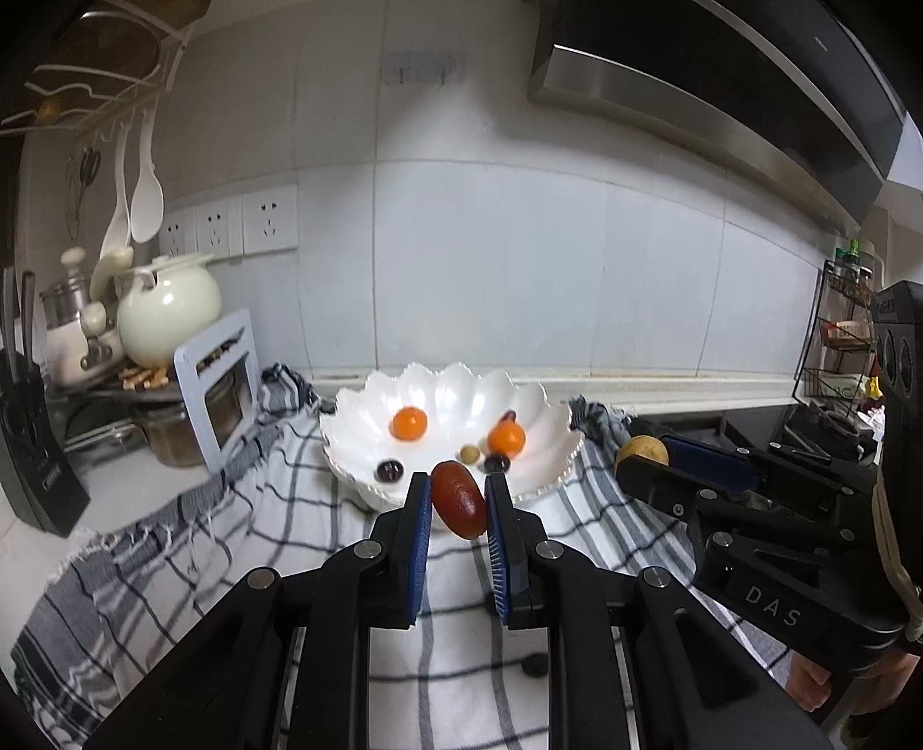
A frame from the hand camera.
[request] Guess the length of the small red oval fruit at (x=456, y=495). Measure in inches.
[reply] 1.1 inches, roughly.
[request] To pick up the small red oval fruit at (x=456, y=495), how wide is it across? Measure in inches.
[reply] Looks like 0.7 inches.
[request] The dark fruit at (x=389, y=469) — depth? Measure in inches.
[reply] About 14.2 inches from the camera.
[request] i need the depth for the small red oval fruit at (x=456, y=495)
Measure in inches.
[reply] Close to 4.6 inches.
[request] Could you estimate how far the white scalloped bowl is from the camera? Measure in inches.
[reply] 19.6 inches from the camera.
